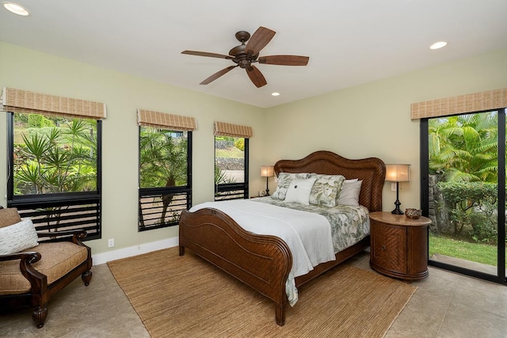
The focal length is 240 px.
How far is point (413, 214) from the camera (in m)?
2.809
